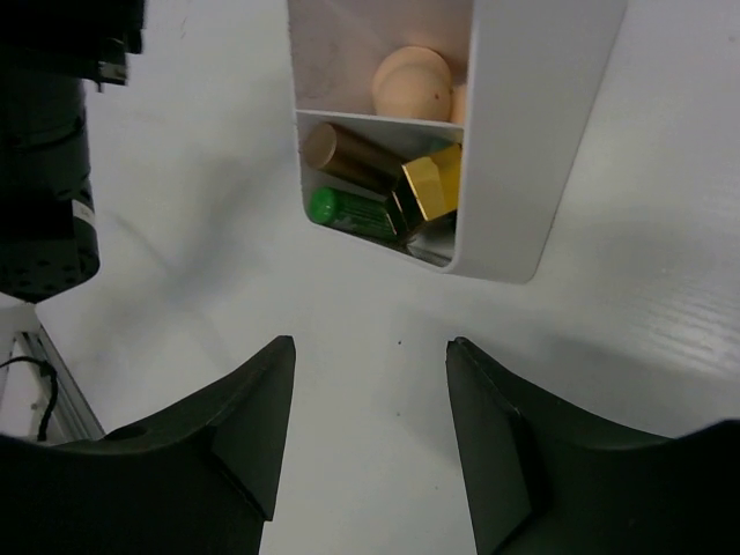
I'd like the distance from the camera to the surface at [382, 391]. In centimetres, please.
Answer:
26.9 cm.
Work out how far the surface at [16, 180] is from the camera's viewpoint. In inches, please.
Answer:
8.8 in.
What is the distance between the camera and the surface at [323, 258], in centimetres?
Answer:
31.4 cm.
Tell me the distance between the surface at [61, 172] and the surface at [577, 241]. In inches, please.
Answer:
10.1 in.
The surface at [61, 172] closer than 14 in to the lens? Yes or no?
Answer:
Yes.
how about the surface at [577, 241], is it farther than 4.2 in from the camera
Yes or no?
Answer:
Yes.
